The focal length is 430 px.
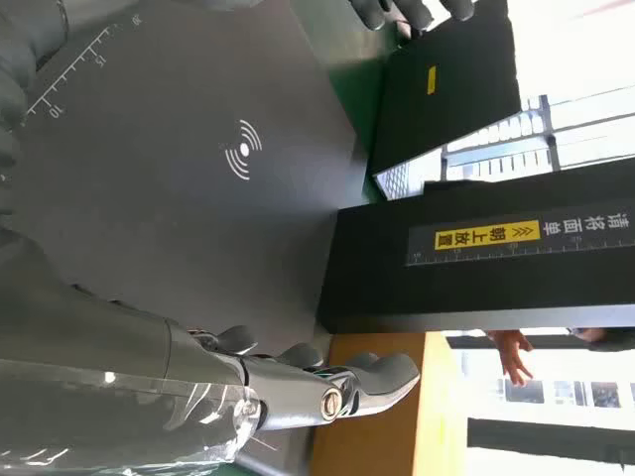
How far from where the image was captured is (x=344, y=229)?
0.482 m

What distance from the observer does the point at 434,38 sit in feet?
2.333

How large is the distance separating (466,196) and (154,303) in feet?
1.036

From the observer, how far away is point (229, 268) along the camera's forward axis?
1.099ft

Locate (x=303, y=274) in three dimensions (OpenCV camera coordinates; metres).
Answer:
(-0.015, 0.036, 0.424)

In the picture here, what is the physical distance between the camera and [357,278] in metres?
0.437

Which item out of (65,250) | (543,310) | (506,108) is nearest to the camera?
(65,250)

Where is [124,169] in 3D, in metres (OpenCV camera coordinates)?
(-0.119, -0.042, 0.259)

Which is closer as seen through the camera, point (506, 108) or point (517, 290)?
point (517, 290)

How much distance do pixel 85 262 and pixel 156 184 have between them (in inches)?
2.81

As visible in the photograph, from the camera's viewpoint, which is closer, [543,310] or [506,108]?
[543,310]

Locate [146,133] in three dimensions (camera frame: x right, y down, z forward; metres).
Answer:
(-0.112, -0.068, 0.275)

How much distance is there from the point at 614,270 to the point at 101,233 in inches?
14.47

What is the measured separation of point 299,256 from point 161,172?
0.174 meters

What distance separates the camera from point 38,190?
212mm

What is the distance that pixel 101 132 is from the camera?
0.247m

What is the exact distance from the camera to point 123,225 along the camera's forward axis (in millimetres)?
255

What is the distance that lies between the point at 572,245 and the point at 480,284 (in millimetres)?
80

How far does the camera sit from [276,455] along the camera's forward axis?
0.359 metres

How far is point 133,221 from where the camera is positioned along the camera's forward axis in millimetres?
261

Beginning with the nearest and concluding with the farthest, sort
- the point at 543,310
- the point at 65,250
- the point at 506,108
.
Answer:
the point at 65,250 < the point at 543,310 < the point at 506,108

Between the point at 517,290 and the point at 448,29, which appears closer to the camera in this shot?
the point at 517,290

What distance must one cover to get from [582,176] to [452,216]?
118 mm
